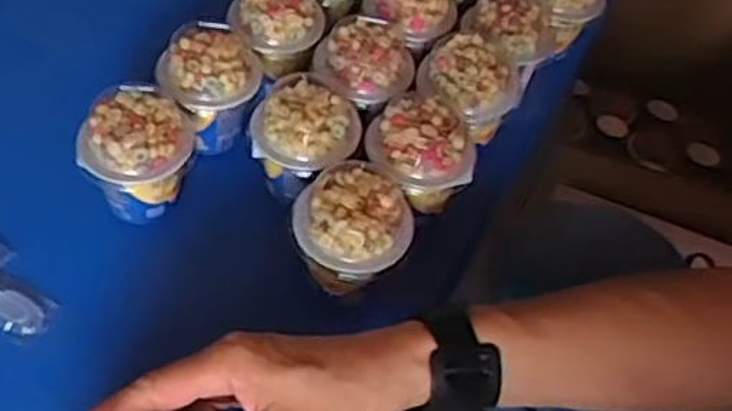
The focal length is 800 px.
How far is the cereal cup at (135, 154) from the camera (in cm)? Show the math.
Endpoints: (135, 84), (135, 223)
Actual size ≈ 8.6 cm
Apparent size = 223 - 84 = 139 px
Distance from the camera = focal length * actual size / apparent size = 800 * 8.6 / 139 = 49.5 cm
